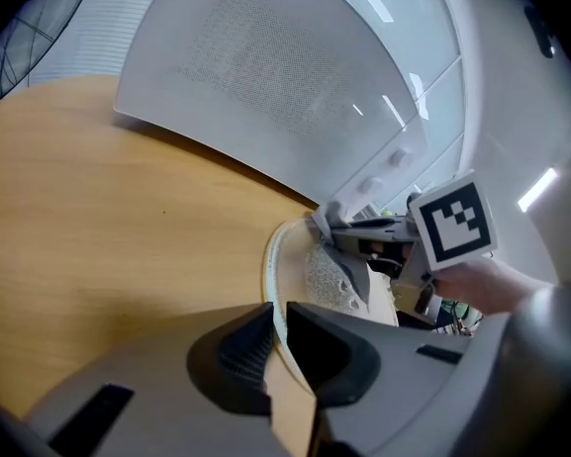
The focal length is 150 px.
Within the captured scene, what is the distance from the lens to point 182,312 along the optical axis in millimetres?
76

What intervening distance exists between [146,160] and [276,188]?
0.623 ft

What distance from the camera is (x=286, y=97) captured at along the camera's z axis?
139mm

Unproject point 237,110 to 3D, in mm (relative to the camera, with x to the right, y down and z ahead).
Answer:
(-52, -135, 139)

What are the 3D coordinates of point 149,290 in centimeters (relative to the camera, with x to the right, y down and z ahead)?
(-8.5, 3.9, 6.9)

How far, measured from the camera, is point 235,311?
0.103 metres

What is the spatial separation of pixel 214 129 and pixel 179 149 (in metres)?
0.055

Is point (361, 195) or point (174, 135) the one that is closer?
point (174, 135)

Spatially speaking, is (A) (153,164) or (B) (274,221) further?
(B) (274,221)

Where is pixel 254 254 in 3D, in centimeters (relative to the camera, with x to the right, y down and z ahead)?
(-3.0, 2.6, 14.3)

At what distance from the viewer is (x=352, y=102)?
0.496 feet

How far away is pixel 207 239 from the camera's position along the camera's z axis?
0.118 meters

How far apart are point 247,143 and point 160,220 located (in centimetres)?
13.6

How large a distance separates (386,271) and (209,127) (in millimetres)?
279

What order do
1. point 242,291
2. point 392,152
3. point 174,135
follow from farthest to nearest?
point 392,152 → point 174,135 → point 242,291

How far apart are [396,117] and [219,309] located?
32.3 cm

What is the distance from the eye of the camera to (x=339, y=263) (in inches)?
8.15

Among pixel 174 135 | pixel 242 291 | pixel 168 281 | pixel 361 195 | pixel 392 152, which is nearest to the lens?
pixel 168 281

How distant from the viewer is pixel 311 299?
0.466ft

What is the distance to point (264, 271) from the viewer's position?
138 millimetres

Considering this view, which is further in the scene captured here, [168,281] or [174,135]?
[174,135]

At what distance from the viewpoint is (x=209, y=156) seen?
0.185 m

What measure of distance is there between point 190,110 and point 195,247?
154 millimetres
